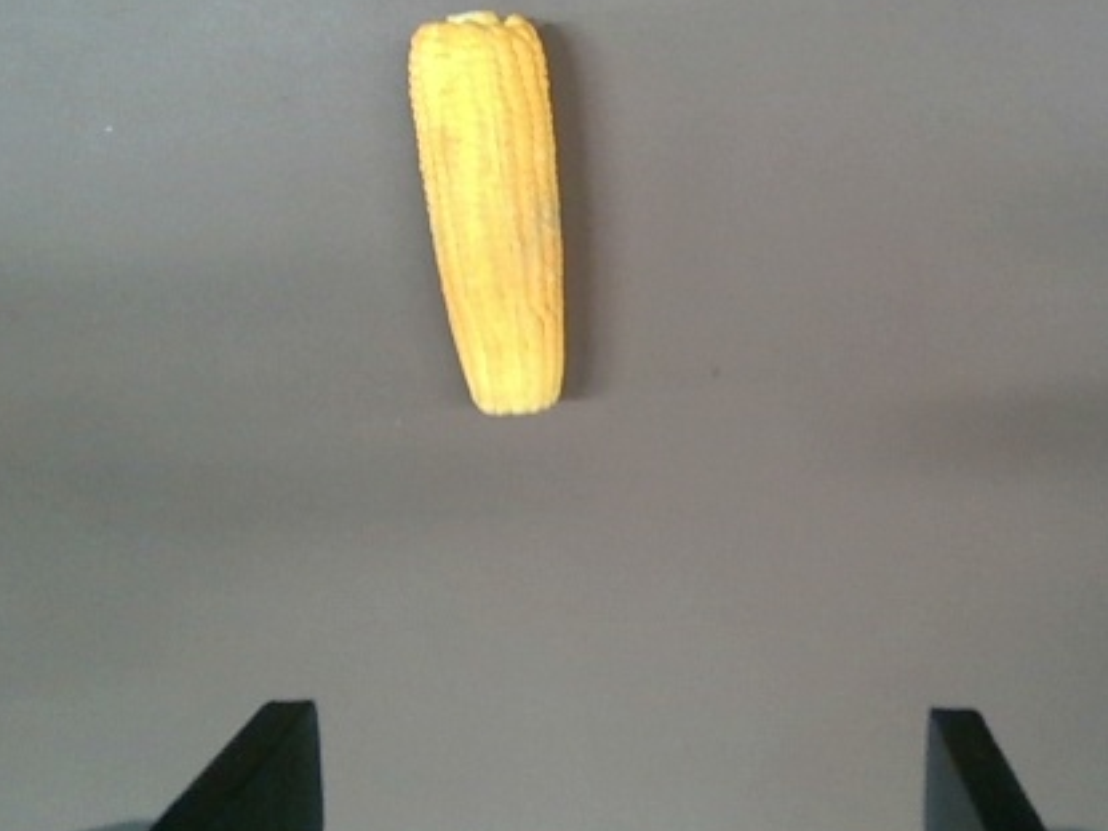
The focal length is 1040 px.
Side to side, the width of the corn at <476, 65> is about 1.9in.
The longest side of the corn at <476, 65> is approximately 6.0in.
